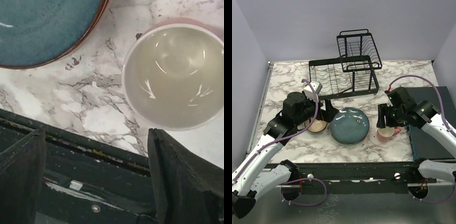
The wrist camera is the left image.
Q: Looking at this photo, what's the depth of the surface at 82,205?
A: 41.6 centimetres, roughly.
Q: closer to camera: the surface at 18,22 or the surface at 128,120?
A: I'd say the surface at 18,22.
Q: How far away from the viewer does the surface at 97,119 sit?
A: Its depth is about 35.8 centimetres.
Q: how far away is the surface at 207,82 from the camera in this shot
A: It's roughly 24.9 centimetres from the lens.
